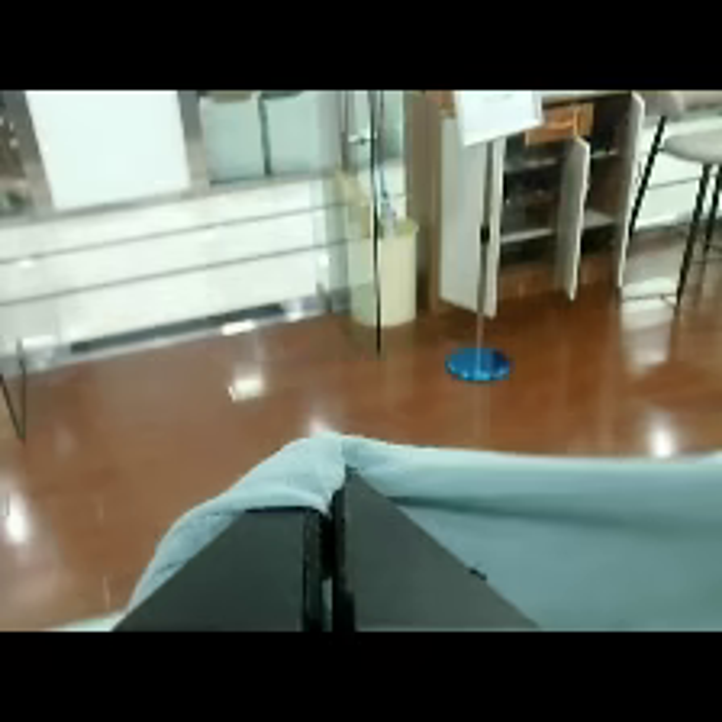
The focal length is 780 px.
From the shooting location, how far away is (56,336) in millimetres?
3245

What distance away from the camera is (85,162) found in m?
3.014

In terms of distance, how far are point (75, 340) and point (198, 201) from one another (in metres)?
0.780

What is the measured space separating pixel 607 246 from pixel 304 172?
1443 millimetres

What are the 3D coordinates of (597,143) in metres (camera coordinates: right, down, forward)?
(1.142, -1.007, 3.380)

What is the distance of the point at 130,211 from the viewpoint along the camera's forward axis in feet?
10.328

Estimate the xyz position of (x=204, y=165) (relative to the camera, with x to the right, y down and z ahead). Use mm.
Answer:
(-542, -856, 3188)

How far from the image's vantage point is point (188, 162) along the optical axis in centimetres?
315.7

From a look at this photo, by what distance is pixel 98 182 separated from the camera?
3.061 metres

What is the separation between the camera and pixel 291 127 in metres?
3.240

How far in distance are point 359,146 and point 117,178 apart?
38.66 inches

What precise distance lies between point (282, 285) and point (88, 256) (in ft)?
2.759

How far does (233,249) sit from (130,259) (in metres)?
0.437

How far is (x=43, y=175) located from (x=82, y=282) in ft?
1.464

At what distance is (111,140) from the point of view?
9.888 ft

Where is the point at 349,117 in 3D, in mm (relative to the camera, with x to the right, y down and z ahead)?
(54, -1035, 3124)

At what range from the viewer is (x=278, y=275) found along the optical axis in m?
3.475

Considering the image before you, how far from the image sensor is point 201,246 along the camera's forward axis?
3.303 metres
